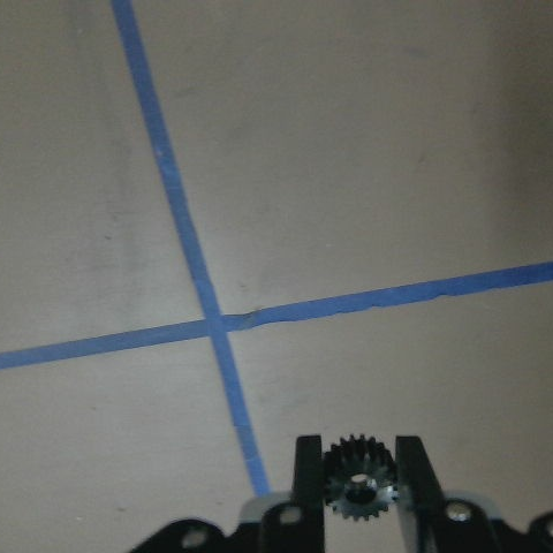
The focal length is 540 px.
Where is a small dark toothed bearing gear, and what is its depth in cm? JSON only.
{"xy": [358, 463], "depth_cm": 15.9}
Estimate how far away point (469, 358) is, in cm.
28.4
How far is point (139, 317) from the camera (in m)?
0.297
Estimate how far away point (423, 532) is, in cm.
11.6
